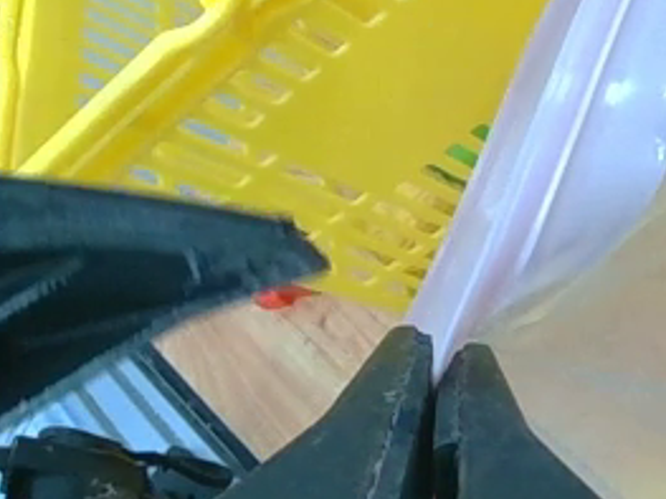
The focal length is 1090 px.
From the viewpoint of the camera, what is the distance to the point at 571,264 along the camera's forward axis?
0.434ft

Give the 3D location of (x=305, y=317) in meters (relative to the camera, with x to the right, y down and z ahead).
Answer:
(-0.014, 0.041, 0.673)

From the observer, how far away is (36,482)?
534 mm

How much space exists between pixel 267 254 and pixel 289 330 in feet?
1.650

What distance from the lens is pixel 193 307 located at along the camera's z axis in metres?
0.192

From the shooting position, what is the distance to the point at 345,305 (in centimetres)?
64.6

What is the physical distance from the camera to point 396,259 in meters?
0.512

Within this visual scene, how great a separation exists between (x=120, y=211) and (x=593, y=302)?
7.5 centimetres

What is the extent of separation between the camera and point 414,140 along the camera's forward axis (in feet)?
1.461

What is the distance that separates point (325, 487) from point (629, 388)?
0.069 metres

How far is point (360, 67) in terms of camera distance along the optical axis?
404mm

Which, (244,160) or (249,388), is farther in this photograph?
(249,388)

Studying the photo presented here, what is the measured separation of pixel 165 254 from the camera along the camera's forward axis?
0.175 metres

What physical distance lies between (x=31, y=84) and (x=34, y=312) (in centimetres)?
31.5

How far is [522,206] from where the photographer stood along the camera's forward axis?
13.2cm

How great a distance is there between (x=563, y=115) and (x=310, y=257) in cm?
6.2

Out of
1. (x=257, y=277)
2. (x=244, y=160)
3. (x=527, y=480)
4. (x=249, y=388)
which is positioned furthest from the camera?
(x=249, y=388)

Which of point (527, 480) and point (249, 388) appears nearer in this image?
point (527, 480)

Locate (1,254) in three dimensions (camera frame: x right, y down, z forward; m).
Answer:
(-0.050, 0.001, 0.175)

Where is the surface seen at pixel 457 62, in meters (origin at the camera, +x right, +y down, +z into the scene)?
(0.049, -0.072, 0.413)

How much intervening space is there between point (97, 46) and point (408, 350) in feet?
1.395

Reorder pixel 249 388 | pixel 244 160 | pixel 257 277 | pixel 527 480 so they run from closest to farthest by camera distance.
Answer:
pixel 527 480 < pixel 257 277 < pixel 244 160 < pixel 249 388

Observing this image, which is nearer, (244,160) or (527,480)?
(527,480)
